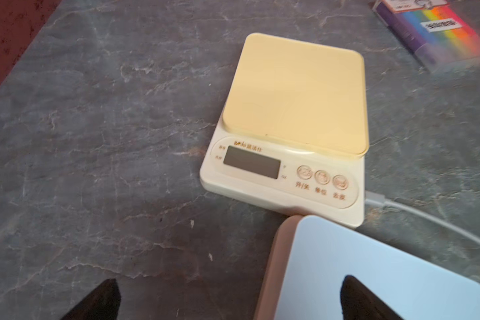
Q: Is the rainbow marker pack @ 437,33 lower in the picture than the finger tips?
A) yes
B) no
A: B
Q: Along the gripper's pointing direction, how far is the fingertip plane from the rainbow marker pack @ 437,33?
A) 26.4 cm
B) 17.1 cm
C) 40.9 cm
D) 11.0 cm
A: A
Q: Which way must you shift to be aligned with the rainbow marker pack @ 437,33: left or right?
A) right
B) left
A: A
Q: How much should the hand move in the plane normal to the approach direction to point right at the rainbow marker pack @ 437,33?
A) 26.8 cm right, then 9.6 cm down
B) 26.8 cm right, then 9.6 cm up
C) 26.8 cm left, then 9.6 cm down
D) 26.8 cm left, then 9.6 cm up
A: B
